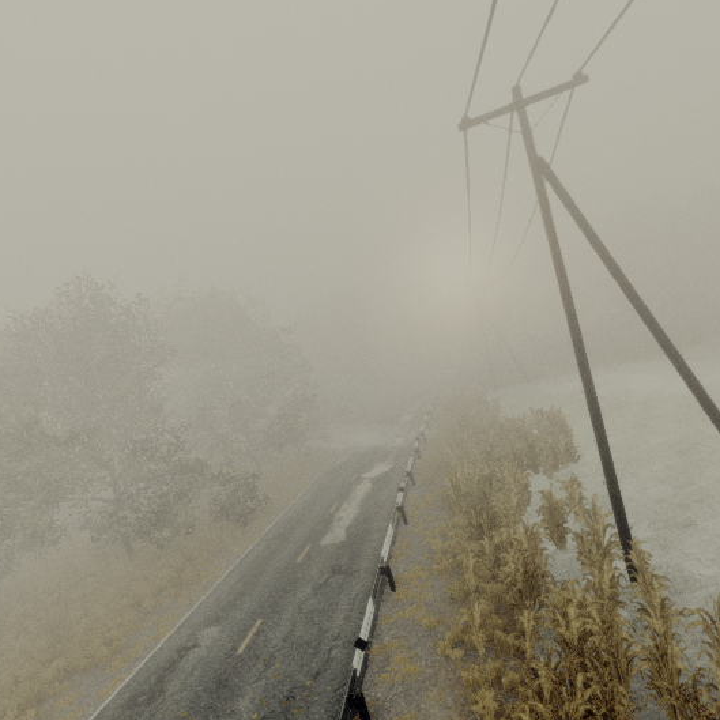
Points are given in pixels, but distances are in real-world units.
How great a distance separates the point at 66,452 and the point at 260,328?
701 inches

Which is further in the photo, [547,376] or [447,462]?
[547,376]

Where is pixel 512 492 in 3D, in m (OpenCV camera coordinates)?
(5.50, 4.79, 15.22)

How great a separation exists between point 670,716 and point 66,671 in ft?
56.2

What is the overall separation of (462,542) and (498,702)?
19.7 ft

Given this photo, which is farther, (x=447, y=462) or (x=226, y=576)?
(x=447, y=462)

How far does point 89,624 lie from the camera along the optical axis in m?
16.6

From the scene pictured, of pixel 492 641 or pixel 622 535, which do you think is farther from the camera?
pixel 622 535

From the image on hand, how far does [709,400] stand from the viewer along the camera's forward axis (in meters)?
9.89

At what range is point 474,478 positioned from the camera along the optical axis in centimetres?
1868

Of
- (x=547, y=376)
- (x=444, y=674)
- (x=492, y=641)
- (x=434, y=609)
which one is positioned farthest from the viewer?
(x=547, y=376)

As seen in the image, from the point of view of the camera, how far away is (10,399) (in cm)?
2202

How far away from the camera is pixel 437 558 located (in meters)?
13.9

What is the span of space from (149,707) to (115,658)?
4184 millimetres

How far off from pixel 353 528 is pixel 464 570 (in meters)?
7.69

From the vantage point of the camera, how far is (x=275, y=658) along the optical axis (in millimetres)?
11043

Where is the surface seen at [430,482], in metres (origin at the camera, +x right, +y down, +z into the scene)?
(3.74, 6.50, 22.40)

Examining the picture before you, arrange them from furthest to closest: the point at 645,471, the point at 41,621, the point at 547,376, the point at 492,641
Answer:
the point at 547,376
the point at 41,621
the point at 645,471
the point at 492,641
